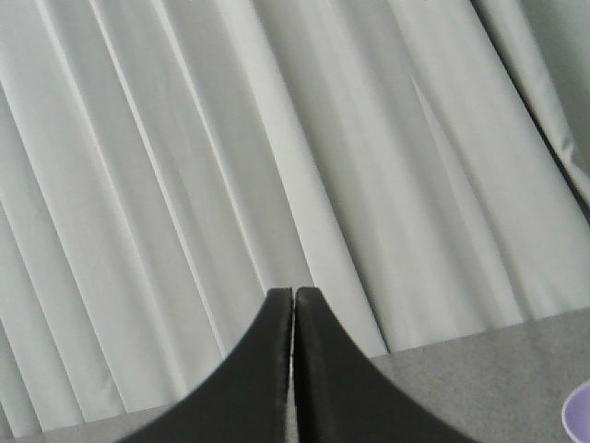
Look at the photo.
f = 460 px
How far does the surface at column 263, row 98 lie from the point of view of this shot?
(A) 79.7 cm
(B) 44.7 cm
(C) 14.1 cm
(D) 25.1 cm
A

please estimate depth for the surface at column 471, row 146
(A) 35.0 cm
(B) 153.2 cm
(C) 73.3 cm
C

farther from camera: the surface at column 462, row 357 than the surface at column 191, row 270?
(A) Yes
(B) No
B

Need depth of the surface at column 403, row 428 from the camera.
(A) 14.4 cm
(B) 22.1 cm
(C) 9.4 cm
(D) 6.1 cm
D

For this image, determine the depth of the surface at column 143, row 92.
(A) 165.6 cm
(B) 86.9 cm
B

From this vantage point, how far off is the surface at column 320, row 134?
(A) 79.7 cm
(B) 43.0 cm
A

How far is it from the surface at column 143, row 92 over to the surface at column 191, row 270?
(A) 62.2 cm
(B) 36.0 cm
B

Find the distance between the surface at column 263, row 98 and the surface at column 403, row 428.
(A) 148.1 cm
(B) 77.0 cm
B

